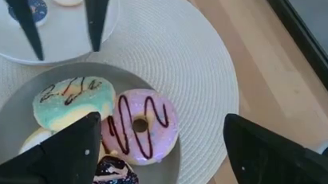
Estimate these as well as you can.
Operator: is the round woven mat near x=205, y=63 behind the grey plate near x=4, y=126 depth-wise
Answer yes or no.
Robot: yes
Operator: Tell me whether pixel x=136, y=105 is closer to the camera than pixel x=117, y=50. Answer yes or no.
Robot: yes
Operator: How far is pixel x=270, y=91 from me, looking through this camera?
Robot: The depth is 383 millimetres.
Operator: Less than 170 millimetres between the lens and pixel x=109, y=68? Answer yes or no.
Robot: no
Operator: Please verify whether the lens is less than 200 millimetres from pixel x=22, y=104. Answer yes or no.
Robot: no
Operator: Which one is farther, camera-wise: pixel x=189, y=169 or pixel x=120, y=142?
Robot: pixel x=189, y=169
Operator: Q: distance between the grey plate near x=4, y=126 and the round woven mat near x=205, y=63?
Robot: ~260 millimetres
